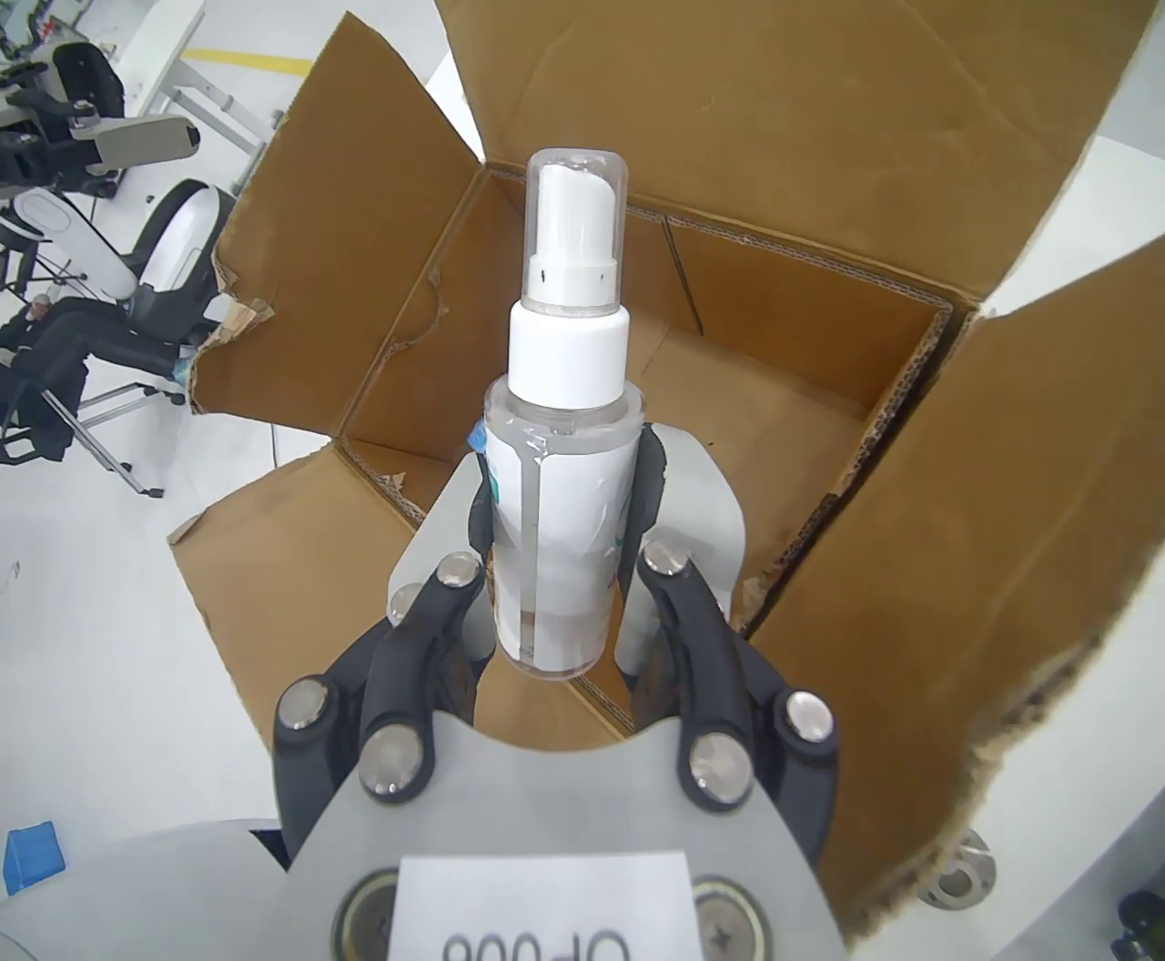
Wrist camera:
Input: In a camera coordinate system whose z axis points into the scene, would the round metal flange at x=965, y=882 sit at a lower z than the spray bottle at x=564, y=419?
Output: no
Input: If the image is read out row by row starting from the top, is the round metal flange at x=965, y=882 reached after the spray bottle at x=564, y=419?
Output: yes
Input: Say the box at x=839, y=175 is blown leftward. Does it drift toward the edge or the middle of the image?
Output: the middle
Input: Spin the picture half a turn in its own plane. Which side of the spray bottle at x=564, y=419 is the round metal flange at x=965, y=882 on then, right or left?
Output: left
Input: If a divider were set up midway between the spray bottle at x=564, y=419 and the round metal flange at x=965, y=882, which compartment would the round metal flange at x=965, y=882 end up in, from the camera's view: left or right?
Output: right
